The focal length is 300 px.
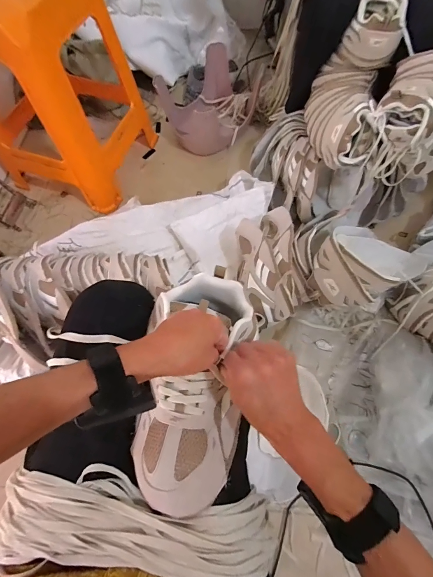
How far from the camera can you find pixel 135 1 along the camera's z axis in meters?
1.025

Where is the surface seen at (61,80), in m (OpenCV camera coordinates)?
(-0.343, -0.460, 0.658)

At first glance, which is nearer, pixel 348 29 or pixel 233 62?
pixel 348 29

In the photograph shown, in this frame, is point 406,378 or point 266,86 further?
point 266,86

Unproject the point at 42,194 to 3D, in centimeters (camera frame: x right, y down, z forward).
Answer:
(-55.7, -30.0, 95.2)

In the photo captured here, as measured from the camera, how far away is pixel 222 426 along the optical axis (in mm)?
345

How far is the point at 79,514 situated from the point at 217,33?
1.415 meters

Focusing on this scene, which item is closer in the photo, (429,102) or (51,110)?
(429,102)

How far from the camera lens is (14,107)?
0.903 m

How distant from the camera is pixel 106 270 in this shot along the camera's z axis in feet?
1.905

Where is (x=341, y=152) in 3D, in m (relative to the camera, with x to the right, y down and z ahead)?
(0.287, -0.311, 0.681)

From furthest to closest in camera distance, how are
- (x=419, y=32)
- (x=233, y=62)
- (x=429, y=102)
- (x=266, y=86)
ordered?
(x=233, y=62)
(x=266, y=86)
(x=419, y=32)
(x=429, y=102)

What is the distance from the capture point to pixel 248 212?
803 millimetres

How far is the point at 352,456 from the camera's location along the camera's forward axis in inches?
23.89

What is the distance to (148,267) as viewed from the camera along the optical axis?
23.37 inches

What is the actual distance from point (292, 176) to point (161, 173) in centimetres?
44.2

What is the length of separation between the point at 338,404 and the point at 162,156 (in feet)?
2.995

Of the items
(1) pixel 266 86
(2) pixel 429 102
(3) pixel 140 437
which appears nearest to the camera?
(3) pixel 140 437

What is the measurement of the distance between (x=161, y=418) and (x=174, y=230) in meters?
0.543

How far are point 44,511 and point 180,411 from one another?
16.7cm

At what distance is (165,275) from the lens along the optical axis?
0.582 meters

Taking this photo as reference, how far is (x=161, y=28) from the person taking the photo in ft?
3.419

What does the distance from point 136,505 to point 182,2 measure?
1427 mm
